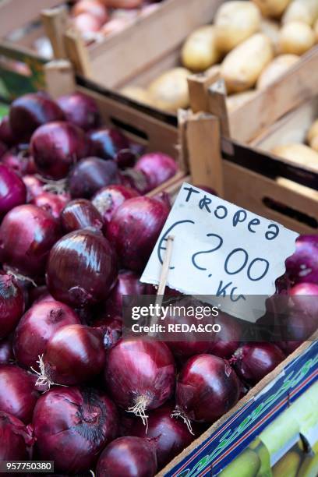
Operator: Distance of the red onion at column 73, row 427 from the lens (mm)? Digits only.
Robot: 729
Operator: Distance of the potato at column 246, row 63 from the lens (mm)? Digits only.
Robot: 1327
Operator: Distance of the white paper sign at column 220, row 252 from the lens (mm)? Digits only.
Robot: 803
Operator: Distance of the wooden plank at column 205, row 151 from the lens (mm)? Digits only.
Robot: 1064
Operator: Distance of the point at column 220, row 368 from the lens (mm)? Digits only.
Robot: 755
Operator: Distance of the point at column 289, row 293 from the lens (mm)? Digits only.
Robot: 832
